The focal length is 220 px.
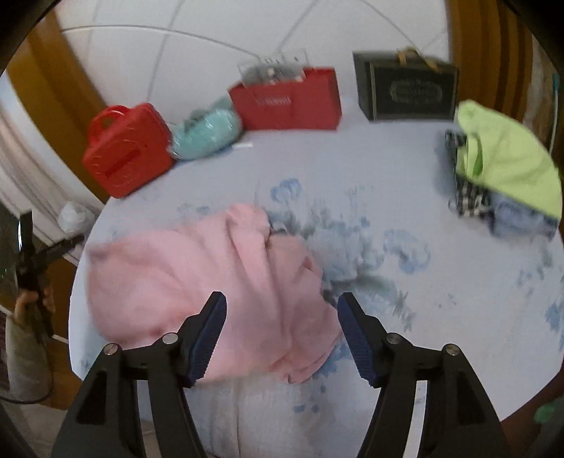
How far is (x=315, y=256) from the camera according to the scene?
0.32m

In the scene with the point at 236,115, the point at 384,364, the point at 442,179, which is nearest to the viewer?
the point at 384,364

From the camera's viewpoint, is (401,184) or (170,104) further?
(170,104)

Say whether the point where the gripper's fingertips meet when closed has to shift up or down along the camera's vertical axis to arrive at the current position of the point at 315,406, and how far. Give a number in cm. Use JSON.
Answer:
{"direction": "down", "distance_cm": 17.3}

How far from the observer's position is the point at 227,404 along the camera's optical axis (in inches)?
8.85

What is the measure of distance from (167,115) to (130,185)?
0.38 m

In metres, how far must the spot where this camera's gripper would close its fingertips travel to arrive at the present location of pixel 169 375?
0.08

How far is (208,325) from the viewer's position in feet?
0.29

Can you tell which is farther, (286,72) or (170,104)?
(170,104)

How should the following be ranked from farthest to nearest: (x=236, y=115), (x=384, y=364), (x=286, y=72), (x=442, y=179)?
(x=236, y=115) > (x=286, y=72) > (x=442, y=179) > (x=384, y=364)

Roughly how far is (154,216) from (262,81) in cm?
42.5

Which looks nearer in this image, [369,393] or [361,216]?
[369,393]

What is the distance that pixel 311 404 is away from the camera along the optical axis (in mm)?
206

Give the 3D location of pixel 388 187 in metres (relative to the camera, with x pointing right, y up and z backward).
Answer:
(0.195, 0.087, -0.350)

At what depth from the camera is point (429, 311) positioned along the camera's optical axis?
0.747 ft

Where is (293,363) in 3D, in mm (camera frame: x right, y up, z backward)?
(15, -153, -230)

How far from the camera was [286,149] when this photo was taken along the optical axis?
1.571 ft

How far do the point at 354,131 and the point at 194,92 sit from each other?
0.61 m

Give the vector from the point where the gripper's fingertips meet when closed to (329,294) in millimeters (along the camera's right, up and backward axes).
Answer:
(65, -42, -153)

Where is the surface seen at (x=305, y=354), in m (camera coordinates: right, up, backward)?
(0.030, -0.142, -0.232)

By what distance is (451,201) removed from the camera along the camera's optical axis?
11.77 inches

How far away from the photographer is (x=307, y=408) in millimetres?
205

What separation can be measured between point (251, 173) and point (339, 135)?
22.9 centimetres

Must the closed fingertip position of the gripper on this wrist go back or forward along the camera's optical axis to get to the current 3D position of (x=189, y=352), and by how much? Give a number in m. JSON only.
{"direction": "back", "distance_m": 0.061}

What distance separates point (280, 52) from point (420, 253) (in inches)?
28.92

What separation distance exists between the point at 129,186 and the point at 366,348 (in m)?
0.73

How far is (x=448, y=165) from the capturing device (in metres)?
0.34
